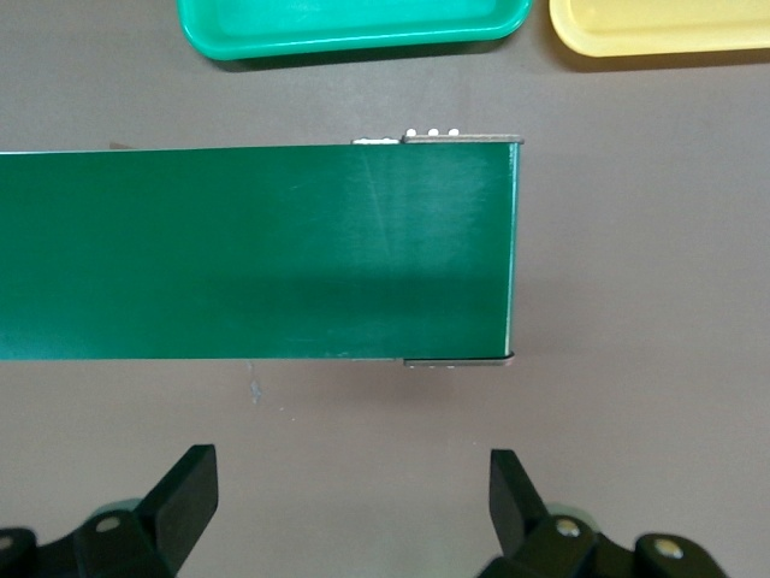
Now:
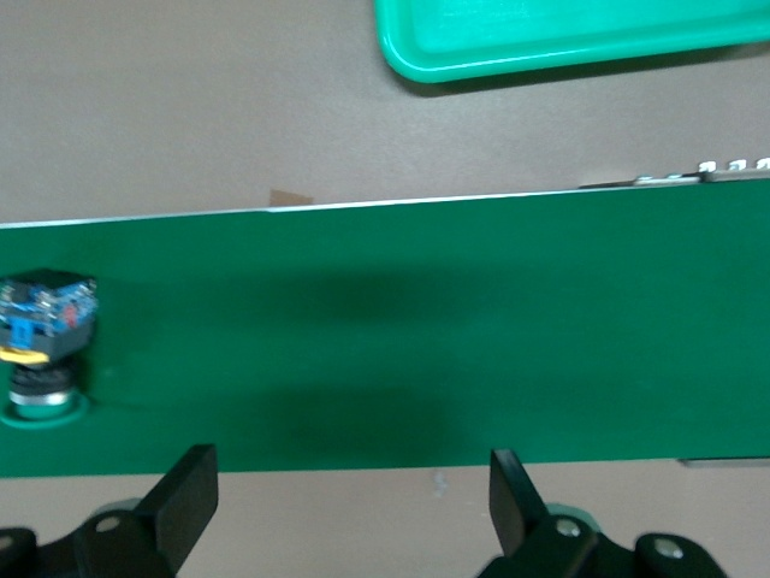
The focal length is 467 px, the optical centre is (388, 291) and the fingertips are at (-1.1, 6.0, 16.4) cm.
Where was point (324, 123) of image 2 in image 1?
[149, 88]
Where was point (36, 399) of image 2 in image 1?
out of view
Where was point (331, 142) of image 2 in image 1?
[156, 105]
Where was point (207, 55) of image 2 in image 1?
[50, 26]
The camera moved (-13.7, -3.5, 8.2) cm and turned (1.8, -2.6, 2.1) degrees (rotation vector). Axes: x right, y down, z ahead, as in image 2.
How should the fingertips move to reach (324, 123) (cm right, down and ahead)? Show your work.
Same point in image 1: (149, 88)
Lens distortion: small
Without the rotation = (149, 88) rotated by (-1.8, 2.6, -2.1) degrees = (171, 118)
Shift in x = 171 - 324 = -153 px
Pixels from centre = 171 - 388 = -217 px
Depth = (focal length · move right - pixels from centre · move ahead) / shift = (467 · (-13.7) - (-217) · 8.2) / (-153) = (-6397.9 - (-1779.4)) / (-153) = -4618.5 / (-153) = 30.2 cm
Right of the camera = (x - centre x) · depth / focal length = (324 - 388) · 30.2 / 467 = -4.1 cm
Down from the camera = (y - centre y) · depth / focal length = (123 - 291) · 30.2 / 467 = -10.9 cm
From the fingertips = (right, down, depth) - fingertips = (-4.1, -10.9, 30.2) - (-1.1, 6.0, 16.4) = (-3.0, -16.9, 13.8) cm
Between the fingers? no
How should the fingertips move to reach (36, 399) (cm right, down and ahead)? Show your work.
Same point in image 1: out of view, so can't triangulate
Depth ≈ 24.8 cm
Right of the camera ≈ -18.9 cm
Down from the camera ≈ 5.8 cm
From the fingertips = (right, down, depth) - fingertips = (-18.9, 5.8, 24.8) - (-1.1, 6.0, 16.4) = (-17.8, -0.2, 8.4) cm
Between the fingers? no
